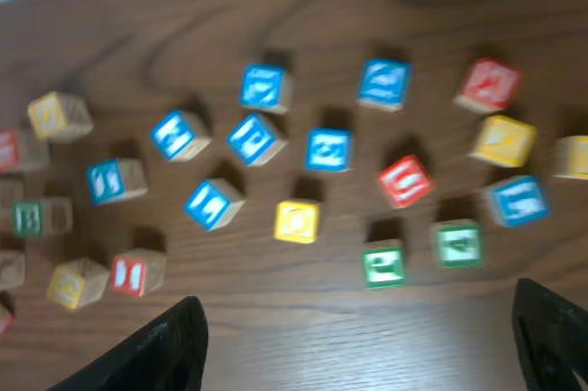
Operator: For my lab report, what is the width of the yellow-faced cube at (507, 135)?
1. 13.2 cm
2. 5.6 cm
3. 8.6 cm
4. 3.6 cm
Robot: 4. 3.6 cm
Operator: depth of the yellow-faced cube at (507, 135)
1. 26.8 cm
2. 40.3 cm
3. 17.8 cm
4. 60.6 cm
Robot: 1. 26.8 cm
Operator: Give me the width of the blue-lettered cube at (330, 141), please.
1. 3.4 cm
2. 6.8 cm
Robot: 1. 3.4 cm
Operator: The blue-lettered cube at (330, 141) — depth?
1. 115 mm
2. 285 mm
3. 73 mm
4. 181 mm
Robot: 2. 285 mm
